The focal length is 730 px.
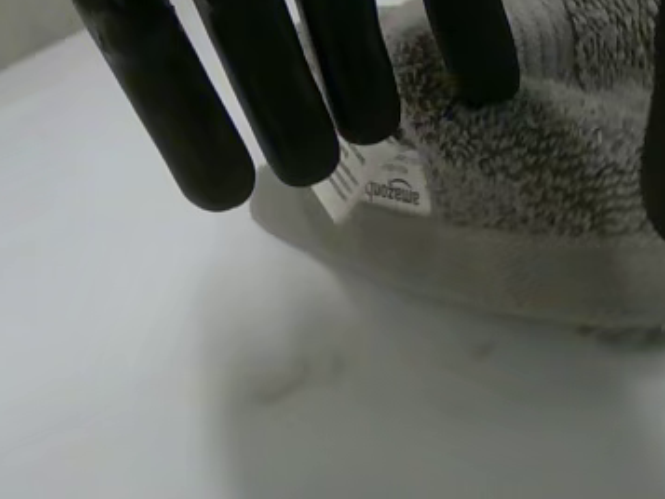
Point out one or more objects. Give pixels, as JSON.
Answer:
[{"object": "small white label", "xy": [386, 185]}]

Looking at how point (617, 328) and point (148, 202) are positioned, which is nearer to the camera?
point (617, 328)

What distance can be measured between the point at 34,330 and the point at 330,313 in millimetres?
125

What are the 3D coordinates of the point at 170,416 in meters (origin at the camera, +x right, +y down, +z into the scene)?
(-0.043, 0.045, 0.206)

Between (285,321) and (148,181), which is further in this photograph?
(148,181)

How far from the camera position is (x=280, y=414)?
0.616ft

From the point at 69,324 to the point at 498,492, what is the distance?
176mm

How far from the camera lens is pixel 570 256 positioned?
17.0cm

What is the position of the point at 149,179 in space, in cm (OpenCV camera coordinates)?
(-8.0, -3.1, 33.7)

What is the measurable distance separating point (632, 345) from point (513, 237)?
0.040m

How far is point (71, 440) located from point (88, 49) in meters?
0.461

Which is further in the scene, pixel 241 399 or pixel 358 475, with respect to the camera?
pixel 241 399

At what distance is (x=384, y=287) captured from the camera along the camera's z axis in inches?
8.18

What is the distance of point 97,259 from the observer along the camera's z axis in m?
0.298

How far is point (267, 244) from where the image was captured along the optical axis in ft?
0.829

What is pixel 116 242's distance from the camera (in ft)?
0.994

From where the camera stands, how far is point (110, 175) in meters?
0.361

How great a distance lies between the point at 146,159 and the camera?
1.178ft
